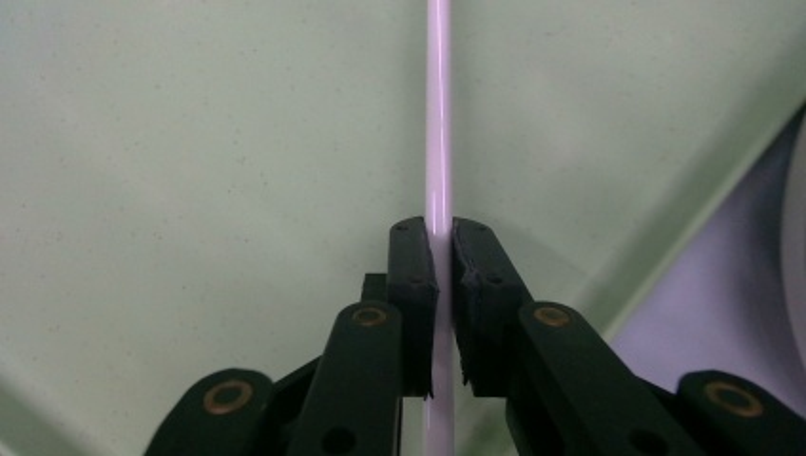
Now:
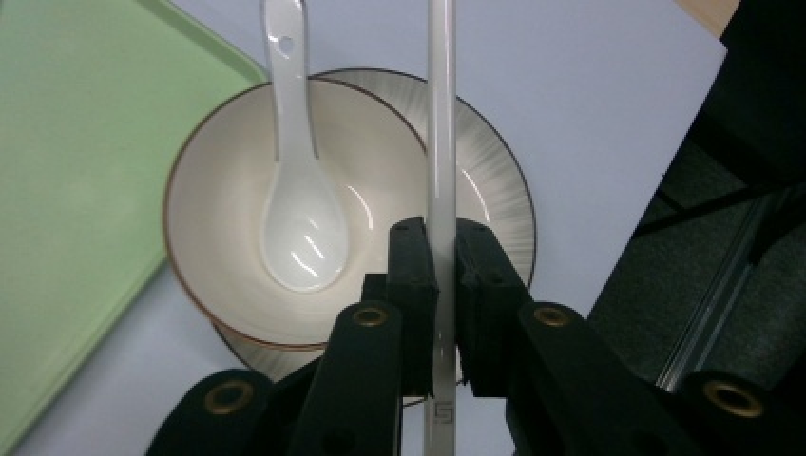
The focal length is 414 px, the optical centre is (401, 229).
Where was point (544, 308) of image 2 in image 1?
on the gripper
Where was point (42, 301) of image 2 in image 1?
hidden
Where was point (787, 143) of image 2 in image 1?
out of view
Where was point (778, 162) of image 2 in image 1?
out of view
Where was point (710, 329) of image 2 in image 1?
out of view
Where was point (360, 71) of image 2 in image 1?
out of view
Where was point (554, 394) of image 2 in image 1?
on the gripper
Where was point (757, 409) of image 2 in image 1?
on the gripper
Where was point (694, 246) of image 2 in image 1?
out of view
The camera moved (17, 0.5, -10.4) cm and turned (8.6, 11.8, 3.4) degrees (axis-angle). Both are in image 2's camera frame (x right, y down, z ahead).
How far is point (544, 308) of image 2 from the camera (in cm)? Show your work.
In image 1: it moves with the camera, so can't triangulate
Depth ≈ 7.3 cm
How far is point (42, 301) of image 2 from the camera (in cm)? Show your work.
In image 1: hidden, so can't triangulate
Depth ≈ 21.3 cm
